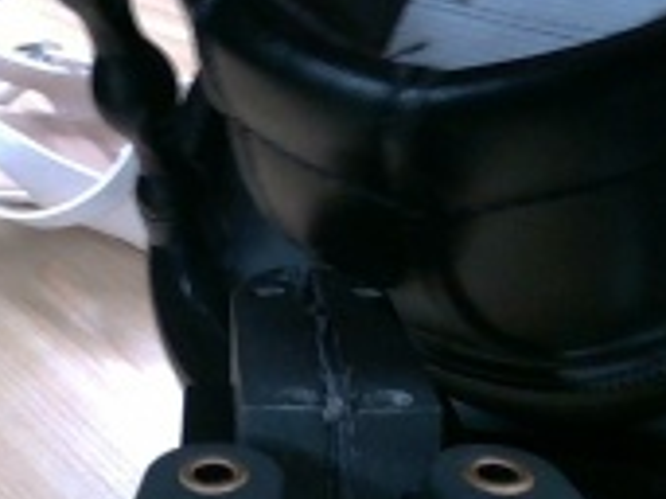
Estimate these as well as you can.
distance camera to point <72, 399> (cm) = 28.0
depth at point <356, 450> (cm) = 8.1
point <181, 298>–point <44, 259> distance (cm) = 17.1
lens-to-point <301, 337> distance (cm) = 9.4
